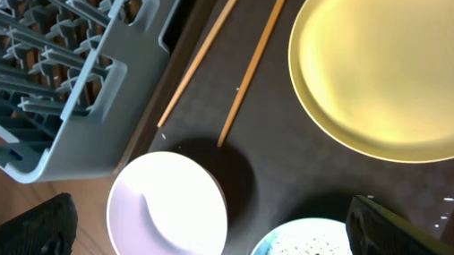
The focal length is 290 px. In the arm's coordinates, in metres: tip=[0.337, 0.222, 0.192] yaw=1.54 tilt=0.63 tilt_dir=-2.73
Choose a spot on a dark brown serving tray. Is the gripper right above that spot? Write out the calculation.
Dark brown serving tray: pixel (283, 160)
Going straight down, the gripper lands at: (269, 175)
Offset right in the image ≈ 0.014 m
Offset up in the image ≈ 0.014 m
Image right, in the arm's axes = (cos(yaw), sin(yaw)) = (cos(1.54), sin(1.54)) = (0.031, 1.000)
Image up, in the arm's axes = (-sin(yaw), cos(yaw)) = (-1.000, 0.031)
Move = offset right × image right + offset up × image up = 0.014 × (0.031, 1.000) + 0.014 × (-1.000, 0.031) = (-0.014, 0.014) m
Goal = tip + move = (0.337, 0.222) + (-0.014, 0.014) = (0.323, 0.236) m
Length of the move = √((-0.014)² + 0.014²) = 0.01980 m
Lined up (within 0.02 m)? 0.01980 < 0.02, so yes
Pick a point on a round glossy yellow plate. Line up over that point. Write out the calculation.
Round glossy yellow plate: pixel (398, 53)
Going straight down, the gripper lands at: (269, 175)
Offset right in the image ≈ 0.116 m
Offset up in the image ≈ 0.109 m
Image right, in the arm's axes = (cos(yaw), sin(yaw)) = (cos(1.54), sin(1.54)) = (0.031, 1.000)
Image up, in the arm's axes = (-sin(yaw), cos(yaw)) = (-1.000, 0.031)
Move = offset right × image right + offset up × image up = 0.116 × (0.031, 1.000) + 0.109 × (-1.000, 0.031) = (-0.105, 0.119) m
Goal = tip + move = (0.337, 0.222) + (-0.105, 0.119) = (0.232, 0.341) m
Length of the move = √((-0.105)² + 0.119²) = 0.159 m
Lined up already (within 0.02 m)? 0.159 ≥ 0.02, so no
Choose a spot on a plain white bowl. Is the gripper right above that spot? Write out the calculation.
Plain white bowl: pixel (166, 214)
Going straight down, the gripper lands at: (269, 175)
Offset right in the image ≈ -0.108 m
Offset up in the image ≈ -0.043 m
Image right, in the arm's axes = (cos(yaw), sin(yaw)) = (cos(1.54), sin(1.54)) = (0.031, 1.000)
Image up, in the arm's axes = (-sin(yaw), cos(yaw)) = (-1.000, 0.031)
Move = offset right × image right + offset up × image up = -0.108 × (0.031, 1.000) + (-0.043) × (-1.000, 0.031) = (0.040, -0.109) m
Goal = tip + move = (0.337, 0.222) + (0.040, -0.109) = (0.377, 0.113) m
Length of the move = √(0.040² + (-0.109)²) = 0.116 m
Lined up (within 0.02 m)? 0.116 ≥ 0.02, so no
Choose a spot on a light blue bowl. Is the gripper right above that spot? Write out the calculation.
Light blue bowl: pixel (309, 254)
Going straight down, the gripper lands at: (269, 175)
Offset right in the image ≈ 0.034 m
Offset up in the image ≈ -0.068 m
Image right, in the arm's axes = (cos(yaw), sin(yaw)) = (cos(1.54), sin(1.54)) = (0.031, 1.000)
Image up, in the arm's axes = (-sin(yaw), cos(yaw)) = (-1.000, 0.031)
Move = offset right × image right + offset up × image up = 0.034 × (0.031, 1.000) + (-0.068) × (-1.000, 0.031) = (0.069, 0.032) m
Goal = tip + move = (0.337, 0.222) + (0.069, 0.032) = (0.406, 0.254) m
Length of the move = √(0.069² + 0.032²) = 0.076 m
Lined up (within 0.02 m)? 0.076 ≥ 0.02, so no
